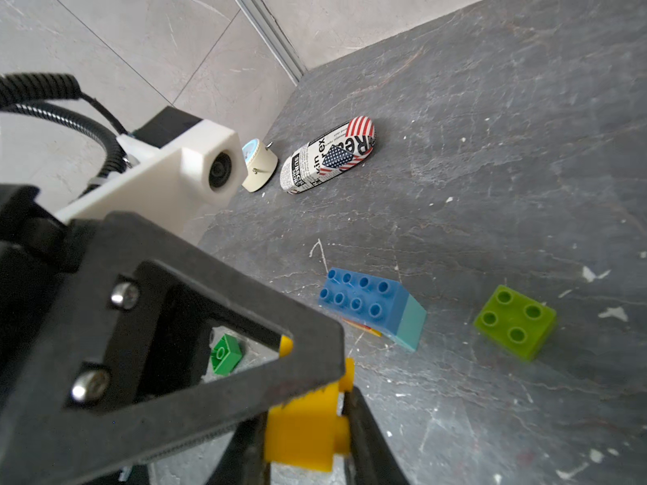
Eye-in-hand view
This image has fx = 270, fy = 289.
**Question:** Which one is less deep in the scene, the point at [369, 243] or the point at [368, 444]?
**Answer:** the point at [368, 444]

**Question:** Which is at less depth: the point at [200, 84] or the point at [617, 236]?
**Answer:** the point at [617, 236]

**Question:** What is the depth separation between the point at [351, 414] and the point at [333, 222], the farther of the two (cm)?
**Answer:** 26.3 cm

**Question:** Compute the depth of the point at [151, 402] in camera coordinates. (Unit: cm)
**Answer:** 6.1 cm

